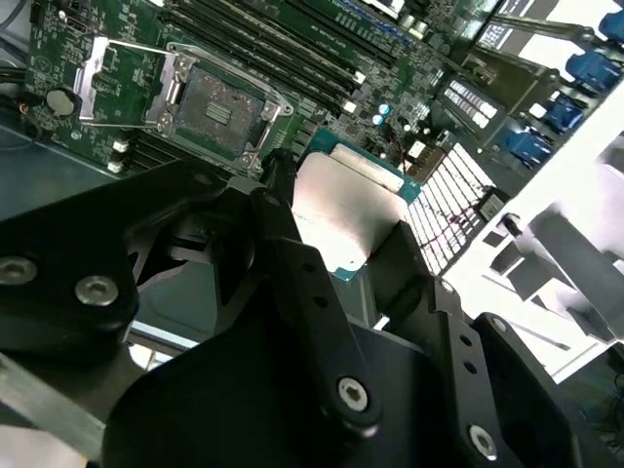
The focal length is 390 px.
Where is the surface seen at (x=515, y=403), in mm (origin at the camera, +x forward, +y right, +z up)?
(94, 50, -43)

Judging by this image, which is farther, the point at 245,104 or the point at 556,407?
the point at 245,104

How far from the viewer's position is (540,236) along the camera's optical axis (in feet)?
1.226

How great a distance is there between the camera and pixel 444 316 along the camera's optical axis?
99mm

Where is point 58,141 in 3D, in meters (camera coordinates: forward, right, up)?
(0.324, -0.214, 0.076)

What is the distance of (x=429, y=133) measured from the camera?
308 mm

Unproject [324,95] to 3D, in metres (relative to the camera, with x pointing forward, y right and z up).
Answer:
(0.298, 0.010, 0.105)

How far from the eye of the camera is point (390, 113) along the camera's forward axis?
1.002ft

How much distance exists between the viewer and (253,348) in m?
0.070

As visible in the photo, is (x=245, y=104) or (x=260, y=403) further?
(x=245, y=104)

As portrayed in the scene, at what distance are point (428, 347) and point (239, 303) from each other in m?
0.047

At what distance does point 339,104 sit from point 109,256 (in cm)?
25.5

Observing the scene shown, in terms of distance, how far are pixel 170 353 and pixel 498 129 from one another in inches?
8.98

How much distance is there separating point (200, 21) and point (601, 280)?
0.359m

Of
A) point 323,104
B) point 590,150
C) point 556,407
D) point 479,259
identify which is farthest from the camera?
point 323,104

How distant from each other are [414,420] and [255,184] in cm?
8.4

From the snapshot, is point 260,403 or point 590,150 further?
point 590,150

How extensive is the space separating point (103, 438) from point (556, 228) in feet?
1.327

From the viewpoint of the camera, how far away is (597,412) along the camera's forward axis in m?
1.936

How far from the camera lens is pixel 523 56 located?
0.934 feet

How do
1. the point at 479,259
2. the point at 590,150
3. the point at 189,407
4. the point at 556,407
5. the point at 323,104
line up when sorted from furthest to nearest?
the point at 323,104
the point at 479,259
the point at 590,150
the point at 556,407
the point at 189,407

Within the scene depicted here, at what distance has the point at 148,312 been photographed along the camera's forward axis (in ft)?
0.772

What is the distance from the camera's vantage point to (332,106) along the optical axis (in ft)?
0.987
